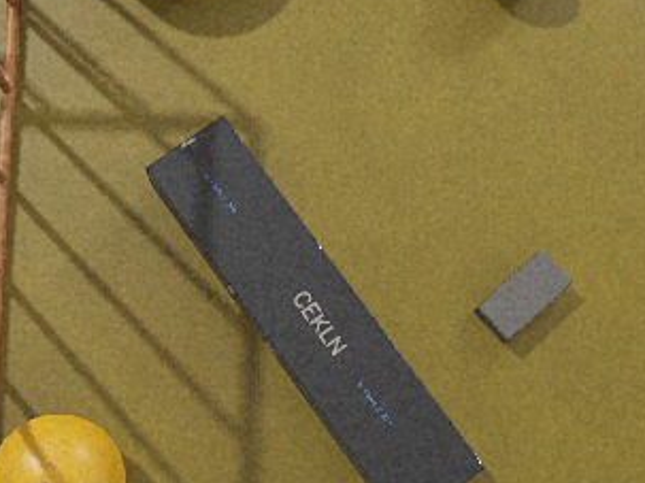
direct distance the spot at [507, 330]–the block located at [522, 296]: 0.8 inches
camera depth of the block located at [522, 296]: 21.0 inches
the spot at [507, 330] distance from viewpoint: 20.8 inches
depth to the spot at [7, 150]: 21.1 inches
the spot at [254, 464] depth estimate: 20.5 inches
